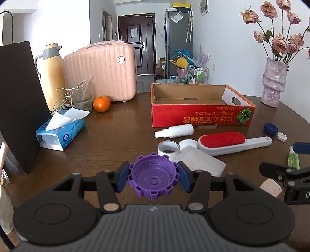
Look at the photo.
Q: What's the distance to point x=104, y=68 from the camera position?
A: Around 19.0 inches.
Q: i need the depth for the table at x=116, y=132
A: Around 15.5 inches.
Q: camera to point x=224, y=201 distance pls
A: Around 2.3 inches.
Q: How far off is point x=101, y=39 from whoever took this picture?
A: Around 104.7 inches.
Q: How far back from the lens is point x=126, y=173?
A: Around 5.0 inches.
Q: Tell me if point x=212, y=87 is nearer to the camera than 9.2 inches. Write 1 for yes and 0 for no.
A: 0
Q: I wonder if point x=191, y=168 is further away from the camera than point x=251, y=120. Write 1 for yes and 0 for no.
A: 0
